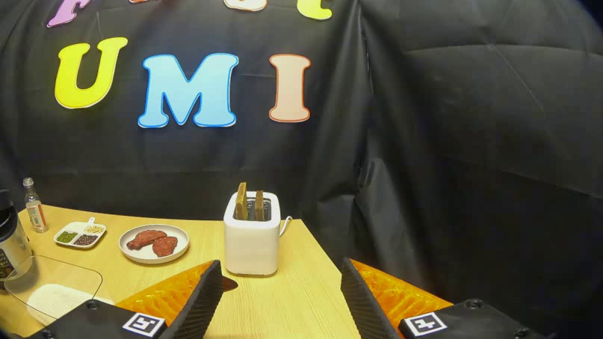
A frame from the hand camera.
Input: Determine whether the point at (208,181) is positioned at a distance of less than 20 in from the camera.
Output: no
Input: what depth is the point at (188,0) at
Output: ~65.8 cm
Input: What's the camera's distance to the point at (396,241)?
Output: ~78.5 cm
